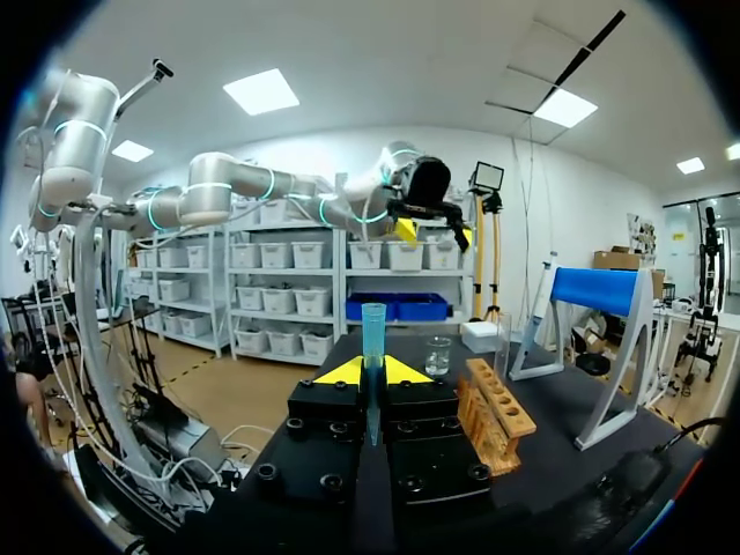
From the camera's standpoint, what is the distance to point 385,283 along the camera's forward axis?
255.6 centimetres

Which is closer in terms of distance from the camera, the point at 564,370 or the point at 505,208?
the point at 564,370

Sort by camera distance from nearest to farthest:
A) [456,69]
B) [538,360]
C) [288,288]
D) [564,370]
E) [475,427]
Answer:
1. [475,427]
2. [564,370]
3. [538,360]
4. [456,69]
5. [288,288]

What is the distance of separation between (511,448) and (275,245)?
7.334 ft

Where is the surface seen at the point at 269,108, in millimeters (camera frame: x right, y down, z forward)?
(-1066, -1647, 1914)

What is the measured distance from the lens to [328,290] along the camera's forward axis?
7.052ft

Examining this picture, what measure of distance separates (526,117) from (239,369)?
3.978 metres

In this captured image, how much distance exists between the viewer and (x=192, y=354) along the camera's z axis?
81.89 inches

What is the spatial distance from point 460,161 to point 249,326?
120.42 inches

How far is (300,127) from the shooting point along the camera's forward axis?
2.480m

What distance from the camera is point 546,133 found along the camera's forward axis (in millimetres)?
2103

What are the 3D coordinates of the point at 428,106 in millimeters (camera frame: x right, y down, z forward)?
(559, -1703, 2095)

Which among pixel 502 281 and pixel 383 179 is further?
pixel 502 281

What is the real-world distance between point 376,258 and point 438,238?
0.550 meters

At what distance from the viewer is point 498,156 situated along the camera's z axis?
2.421 m

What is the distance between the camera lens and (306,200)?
772mm

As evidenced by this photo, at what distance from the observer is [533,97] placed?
5.063ft

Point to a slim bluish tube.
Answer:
(372, 347)
